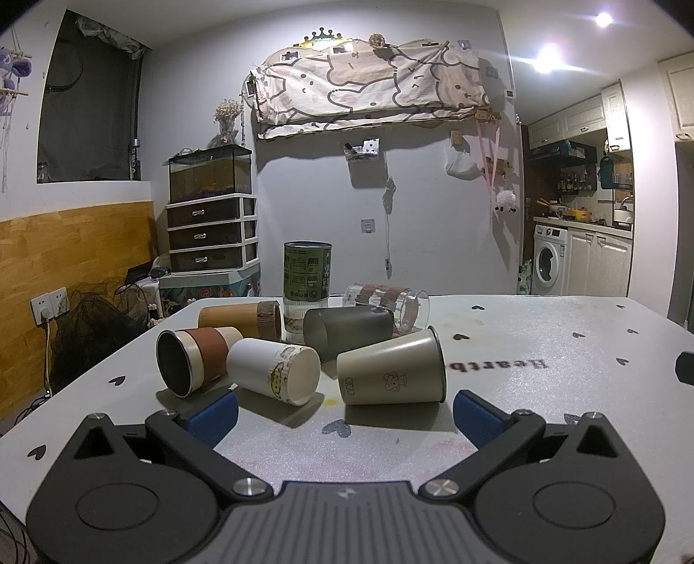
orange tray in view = No
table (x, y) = column 543, row 391
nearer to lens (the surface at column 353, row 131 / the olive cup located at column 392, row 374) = The olive cup located at column 392, row 374
